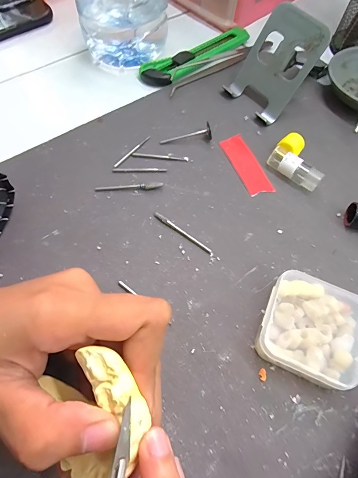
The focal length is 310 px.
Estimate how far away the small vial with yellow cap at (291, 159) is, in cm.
24.6
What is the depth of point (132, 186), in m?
0.23
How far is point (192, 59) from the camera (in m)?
0.31
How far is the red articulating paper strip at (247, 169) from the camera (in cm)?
25.5
